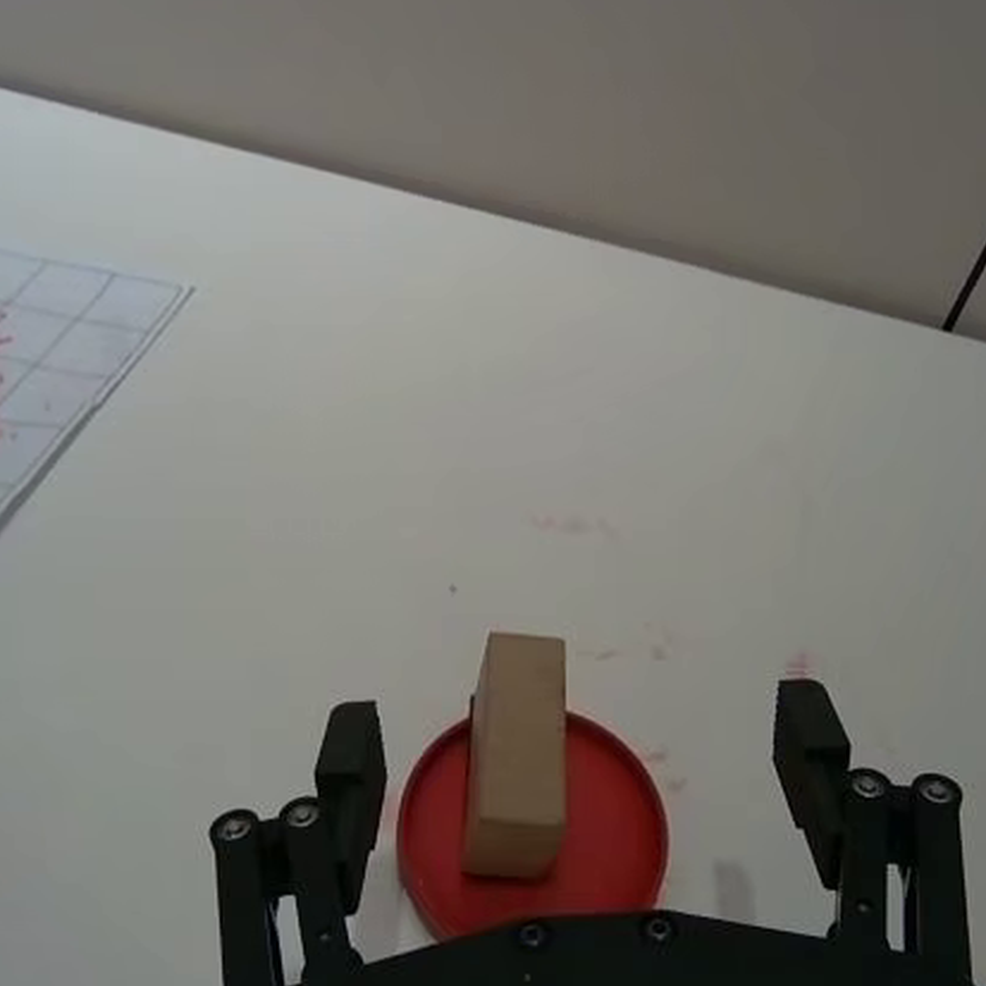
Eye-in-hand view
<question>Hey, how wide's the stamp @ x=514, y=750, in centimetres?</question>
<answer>Approximately 2.1 centimetres.</answer>
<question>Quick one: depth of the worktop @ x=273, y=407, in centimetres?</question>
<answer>It's roughly 31.8 centimetres from the lens.</answer>
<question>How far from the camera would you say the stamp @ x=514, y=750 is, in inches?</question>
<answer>It's roughly 8.3 inches from the lens.</answer>
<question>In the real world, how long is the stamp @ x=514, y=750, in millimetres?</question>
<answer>That's around 55 millimetres.</answer>
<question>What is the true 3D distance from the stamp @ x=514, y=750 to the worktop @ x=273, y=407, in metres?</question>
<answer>Close to 0.162 metres.</answer>
